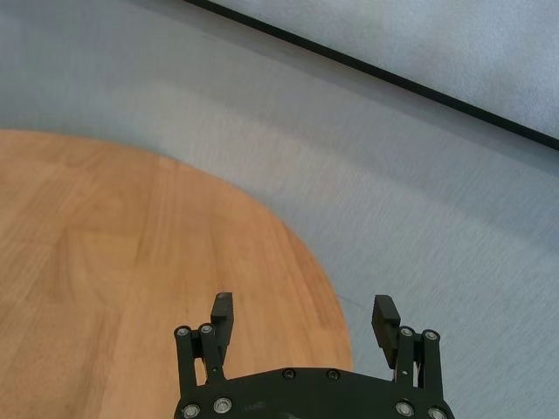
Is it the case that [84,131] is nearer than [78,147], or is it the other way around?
[78,147]

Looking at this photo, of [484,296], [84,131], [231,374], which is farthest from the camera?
[84,131]

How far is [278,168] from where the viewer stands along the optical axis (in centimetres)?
55.5

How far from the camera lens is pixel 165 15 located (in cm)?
50.7

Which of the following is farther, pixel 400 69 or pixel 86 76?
pixel 86 76

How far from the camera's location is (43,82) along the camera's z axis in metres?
0.613

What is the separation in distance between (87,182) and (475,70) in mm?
506

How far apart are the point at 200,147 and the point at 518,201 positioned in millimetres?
486

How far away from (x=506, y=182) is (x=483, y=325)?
0.247m

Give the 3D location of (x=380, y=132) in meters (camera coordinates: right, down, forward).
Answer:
(0.144, -0.113, 0.490)

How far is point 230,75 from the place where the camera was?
517mm

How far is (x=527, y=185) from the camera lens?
0.464m

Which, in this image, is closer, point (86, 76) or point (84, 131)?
point (86, 76)

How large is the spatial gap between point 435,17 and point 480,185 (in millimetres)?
230

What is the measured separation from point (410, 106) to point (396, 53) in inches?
2.91

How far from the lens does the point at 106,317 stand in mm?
290

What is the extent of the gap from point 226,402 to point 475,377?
668 mm

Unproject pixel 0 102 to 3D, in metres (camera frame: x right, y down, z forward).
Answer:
(-0.537, -0.210, 0.657)

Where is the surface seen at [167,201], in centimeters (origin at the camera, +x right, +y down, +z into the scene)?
(-15.5, -1.4, 47.5)

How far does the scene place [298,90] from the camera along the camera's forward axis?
49.9 centimetres

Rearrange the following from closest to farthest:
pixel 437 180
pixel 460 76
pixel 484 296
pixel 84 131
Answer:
pixel 460 76 → pixel 437 180 → pixel 484 296 → pixel 84 131

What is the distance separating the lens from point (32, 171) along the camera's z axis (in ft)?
1.409

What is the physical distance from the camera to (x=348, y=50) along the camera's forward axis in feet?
1.444
